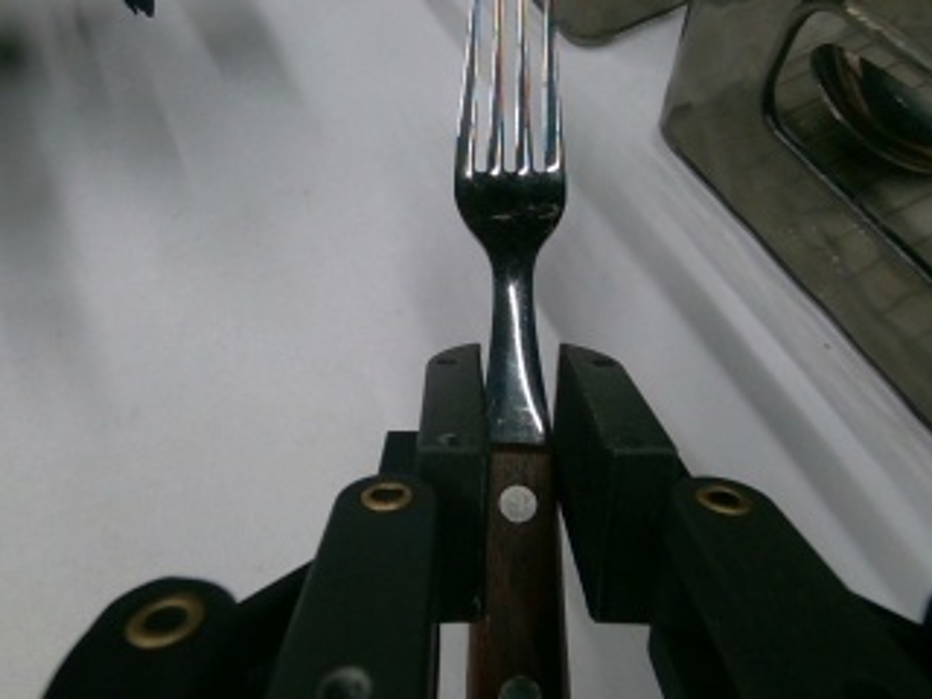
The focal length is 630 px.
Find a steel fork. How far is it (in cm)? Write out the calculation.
Pixel: (508, 184)
Endpoints: (467, 222), (557, 222)
Size in the image = 557 − 467 = 90 px
Actual size ≈ 1.6 cm
Distance = focal length × actual size / size in the image = 630 × 1.6 / 90 = 11.2 cm
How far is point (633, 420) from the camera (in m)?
0.076
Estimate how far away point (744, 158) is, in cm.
15.1
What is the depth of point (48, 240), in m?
0.187
